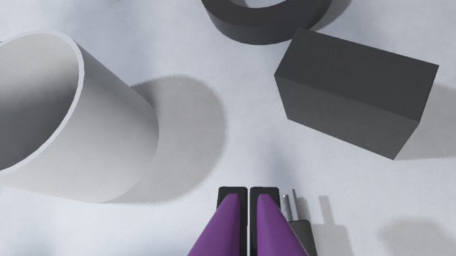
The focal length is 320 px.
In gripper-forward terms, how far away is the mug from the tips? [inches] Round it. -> 2 inches
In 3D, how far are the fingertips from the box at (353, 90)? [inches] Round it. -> 3 inches
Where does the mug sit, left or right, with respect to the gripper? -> left
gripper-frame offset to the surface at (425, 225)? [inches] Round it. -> 4 inches to the right; 2 inches down; 1 inch forward
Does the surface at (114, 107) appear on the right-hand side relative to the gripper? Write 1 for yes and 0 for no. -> 0
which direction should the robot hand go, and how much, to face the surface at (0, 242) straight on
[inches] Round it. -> 7 inches to the left; 5 inches down
